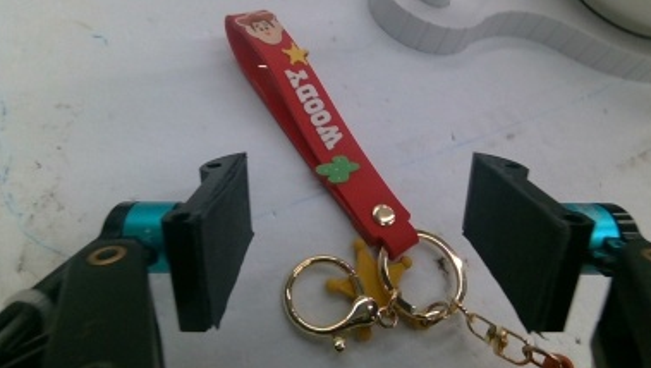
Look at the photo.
Prompt: Where along the depth axis is the red keychain strap at 320,129, counting from the camera? No need to be exact.
Response: ~5 inches

Prompt: Under 4 inches from the camera, the point at 191,28?
Response: no

Prompt: Is the point at 206,251 more in the foreground than the point at 107,129?
Response: yes

